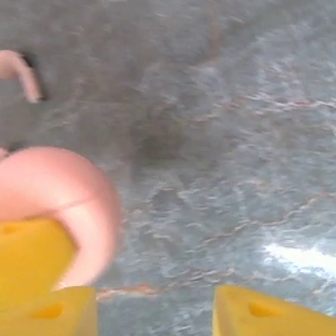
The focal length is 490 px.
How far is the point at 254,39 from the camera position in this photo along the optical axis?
14.8cm

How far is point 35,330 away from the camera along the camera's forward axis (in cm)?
7.4

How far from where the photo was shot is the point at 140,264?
0.724 feet

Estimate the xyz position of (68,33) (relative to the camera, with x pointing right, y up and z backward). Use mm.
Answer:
(-44, 60, -210)

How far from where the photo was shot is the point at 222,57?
0.158 m

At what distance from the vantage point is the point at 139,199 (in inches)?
8.18

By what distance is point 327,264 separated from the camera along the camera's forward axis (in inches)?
6.06

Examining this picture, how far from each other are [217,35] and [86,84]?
0.076m

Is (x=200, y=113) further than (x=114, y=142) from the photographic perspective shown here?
No

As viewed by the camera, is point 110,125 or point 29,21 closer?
point 110,125

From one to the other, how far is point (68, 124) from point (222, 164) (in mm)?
90

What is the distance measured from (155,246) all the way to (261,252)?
2.12 inches

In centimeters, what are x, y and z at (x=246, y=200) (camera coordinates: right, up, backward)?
(2.7, -1.1, -16.8)

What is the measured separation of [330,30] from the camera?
13.1cm

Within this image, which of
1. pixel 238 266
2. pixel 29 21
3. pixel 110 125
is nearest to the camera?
pixel 238 266

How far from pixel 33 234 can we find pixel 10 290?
0.053ft

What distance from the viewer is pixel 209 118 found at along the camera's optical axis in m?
0.169

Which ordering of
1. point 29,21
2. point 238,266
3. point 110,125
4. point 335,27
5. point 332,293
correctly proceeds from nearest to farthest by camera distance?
point 335,27, point 332,293, point 238,266, point 110,125, point 29,21

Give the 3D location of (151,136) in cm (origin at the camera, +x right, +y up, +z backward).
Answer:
(-0.6, 1.2, -19.2)

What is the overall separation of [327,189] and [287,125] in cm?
2.2

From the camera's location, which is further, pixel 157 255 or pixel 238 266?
pixel 157 255

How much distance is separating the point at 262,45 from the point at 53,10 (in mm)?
110

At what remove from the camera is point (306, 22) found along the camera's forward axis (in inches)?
5.30
